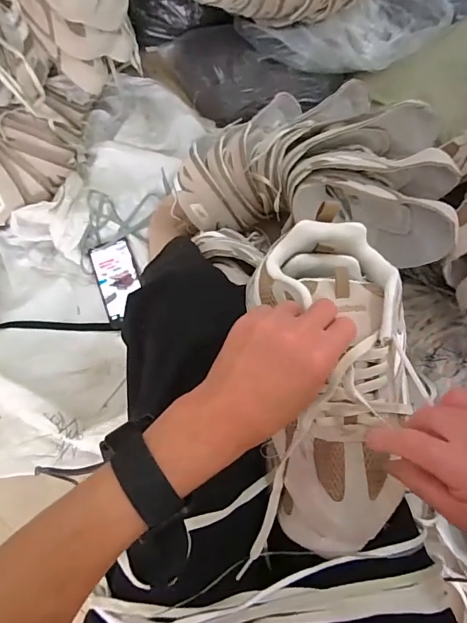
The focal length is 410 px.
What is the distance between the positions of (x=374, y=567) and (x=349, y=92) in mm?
684

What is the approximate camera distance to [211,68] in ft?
2.720

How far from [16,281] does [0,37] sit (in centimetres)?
39.4

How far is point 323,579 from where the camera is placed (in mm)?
329

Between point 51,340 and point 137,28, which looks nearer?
point 51,340

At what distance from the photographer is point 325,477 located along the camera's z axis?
31.8 centimetres

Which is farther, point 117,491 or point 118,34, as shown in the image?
point 118,34

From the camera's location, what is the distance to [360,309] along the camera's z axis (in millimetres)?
326

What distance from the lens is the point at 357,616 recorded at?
1.030 feet

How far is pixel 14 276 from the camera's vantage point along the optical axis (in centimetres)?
76.8

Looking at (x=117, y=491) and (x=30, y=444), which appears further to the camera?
(x=30, y=444)

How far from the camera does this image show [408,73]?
2.365 ft

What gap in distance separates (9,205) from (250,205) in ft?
1.355

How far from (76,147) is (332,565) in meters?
0.807

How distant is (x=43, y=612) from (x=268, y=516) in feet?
0.663

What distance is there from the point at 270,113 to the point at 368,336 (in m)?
0.631

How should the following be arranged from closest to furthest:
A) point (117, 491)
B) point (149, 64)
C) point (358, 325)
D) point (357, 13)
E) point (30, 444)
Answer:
1. point (117, 491)
2. point (358, 325)
3. point (30, 444)
4. point (357, 13)
5. point (149, 64)

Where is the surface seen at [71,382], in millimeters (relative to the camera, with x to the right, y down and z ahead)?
(-277, 120, 697)

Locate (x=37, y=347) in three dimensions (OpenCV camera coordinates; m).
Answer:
(-0.344, 0.063, 0.718)

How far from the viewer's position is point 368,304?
0.324 meters

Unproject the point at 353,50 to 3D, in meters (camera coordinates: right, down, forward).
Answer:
(0.221, -0.481, 0.755)

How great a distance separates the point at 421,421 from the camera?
0.849ft

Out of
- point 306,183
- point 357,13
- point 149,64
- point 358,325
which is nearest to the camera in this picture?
point 358,325
